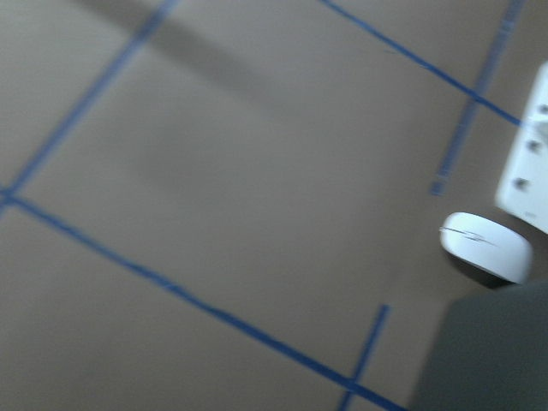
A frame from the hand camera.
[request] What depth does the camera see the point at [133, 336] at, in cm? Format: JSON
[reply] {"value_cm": 38.2}
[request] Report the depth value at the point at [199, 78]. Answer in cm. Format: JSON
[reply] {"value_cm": 46.0}
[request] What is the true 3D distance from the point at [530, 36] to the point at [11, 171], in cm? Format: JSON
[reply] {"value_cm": 69.6}
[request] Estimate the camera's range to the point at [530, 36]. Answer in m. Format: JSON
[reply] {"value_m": 0.578}
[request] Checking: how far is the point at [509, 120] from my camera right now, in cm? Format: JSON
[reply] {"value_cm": 53.3}
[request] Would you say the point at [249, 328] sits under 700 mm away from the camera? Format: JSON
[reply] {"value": true}
